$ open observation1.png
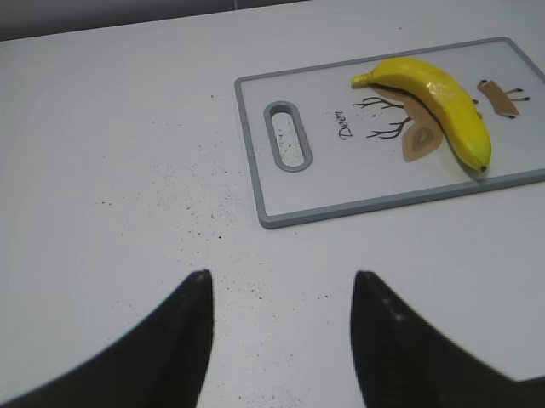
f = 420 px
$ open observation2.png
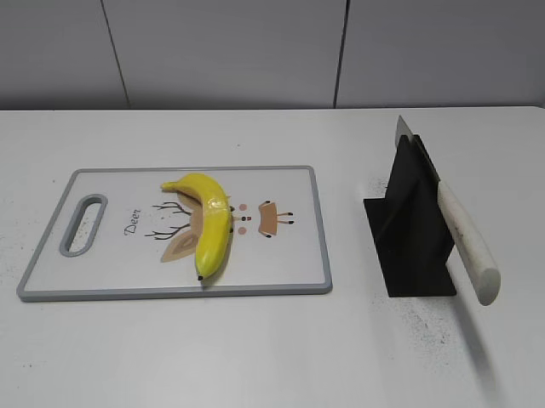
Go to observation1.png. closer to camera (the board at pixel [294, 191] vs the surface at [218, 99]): the board at pixel [294, 191]
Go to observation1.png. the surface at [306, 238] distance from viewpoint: 15.4 in
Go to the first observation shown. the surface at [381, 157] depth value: 17.3 in
